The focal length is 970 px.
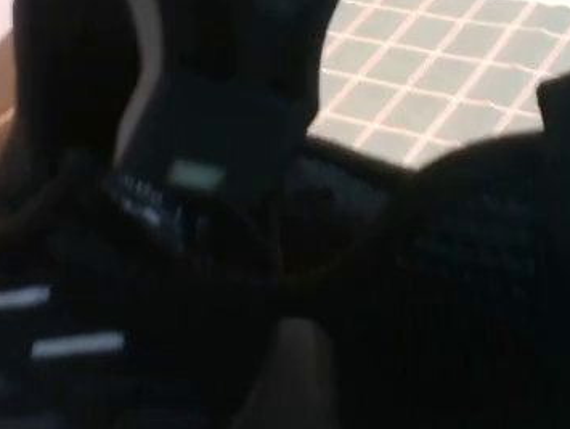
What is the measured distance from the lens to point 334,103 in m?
0.686

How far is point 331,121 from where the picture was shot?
0.670 metres

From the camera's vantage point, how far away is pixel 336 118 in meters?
0.672

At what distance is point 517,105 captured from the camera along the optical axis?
0.645 metres

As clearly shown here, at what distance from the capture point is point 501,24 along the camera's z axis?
72.0cm

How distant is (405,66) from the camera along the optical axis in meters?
0.704
